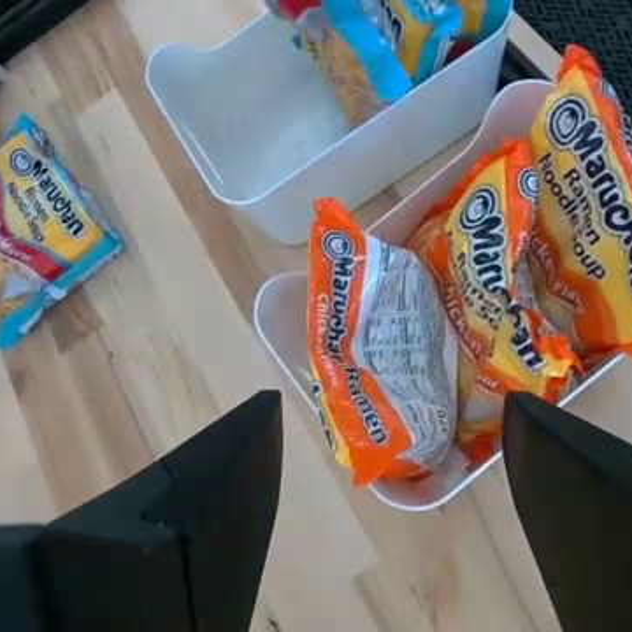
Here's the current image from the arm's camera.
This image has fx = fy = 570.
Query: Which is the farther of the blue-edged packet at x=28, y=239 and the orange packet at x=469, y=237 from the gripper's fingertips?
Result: the blue-edged packet
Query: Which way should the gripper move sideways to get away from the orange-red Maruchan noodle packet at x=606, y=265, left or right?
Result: left
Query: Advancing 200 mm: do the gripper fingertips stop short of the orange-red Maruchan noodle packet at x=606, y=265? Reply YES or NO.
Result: NO
